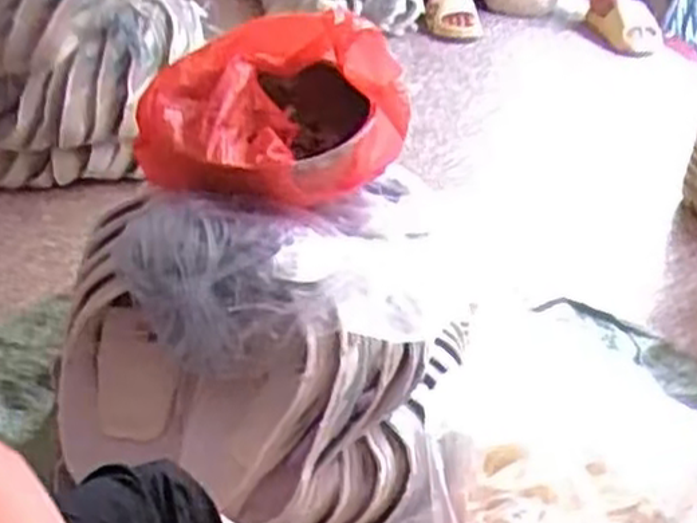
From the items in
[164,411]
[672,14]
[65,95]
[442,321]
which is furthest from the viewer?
[672,14]

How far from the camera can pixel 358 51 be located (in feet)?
2.955

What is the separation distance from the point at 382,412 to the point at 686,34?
1991 millimetres

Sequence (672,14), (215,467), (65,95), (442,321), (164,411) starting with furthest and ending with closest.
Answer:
1. (672,14)
2. (65,95)
3. (442,321)
4. (164,411)
5. (215,467)

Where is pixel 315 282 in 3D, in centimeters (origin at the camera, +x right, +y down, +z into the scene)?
(-2.8, 1.8, 79.5)

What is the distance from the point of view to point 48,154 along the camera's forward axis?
141.1cm

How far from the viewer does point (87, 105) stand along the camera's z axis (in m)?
1.312

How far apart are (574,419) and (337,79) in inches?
19.75

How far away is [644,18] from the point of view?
247.5 cm

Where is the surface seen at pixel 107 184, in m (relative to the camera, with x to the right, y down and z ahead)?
(-0.375, -0.120, 1.444)

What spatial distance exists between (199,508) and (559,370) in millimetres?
670

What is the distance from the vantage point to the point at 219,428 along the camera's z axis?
80.8 cm

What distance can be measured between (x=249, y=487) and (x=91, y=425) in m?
0.199

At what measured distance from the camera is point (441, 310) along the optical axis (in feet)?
3.386

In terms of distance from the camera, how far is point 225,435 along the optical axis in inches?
31.67

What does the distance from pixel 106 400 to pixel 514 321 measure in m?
0.544

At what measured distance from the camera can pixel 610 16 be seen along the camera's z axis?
251.5 cm

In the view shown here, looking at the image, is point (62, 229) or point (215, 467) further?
point (62, 229)

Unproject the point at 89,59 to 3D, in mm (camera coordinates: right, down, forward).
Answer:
(-358, -279, 1279)

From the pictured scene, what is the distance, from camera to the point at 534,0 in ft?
8.179

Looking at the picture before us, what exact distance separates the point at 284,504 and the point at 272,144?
31.3 centimetres

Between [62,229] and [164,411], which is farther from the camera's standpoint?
[62,229]

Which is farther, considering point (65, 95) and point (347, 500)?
point (65, 95)
